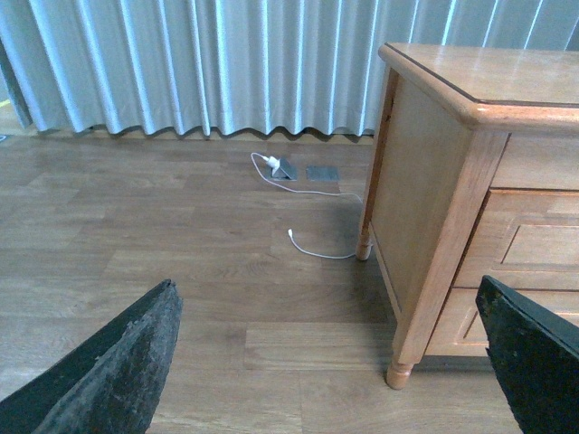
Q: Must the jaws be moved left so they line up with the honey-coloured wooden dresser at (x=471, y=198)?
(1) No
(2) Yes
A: 1
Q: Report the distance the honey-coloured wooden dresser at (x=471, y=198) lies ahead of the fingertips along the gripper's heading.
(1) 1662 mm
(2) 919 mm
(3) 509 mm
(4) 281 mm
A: 4
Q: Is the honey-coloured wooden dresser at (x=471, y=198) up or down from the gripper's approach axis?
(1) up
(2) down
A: 2
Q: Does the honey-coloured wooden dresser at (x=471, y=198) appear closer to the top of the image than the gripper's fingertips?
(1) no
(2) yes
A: 2
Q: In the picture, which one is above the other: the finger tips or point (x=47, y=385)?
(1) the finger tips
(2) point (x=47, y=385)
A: 1
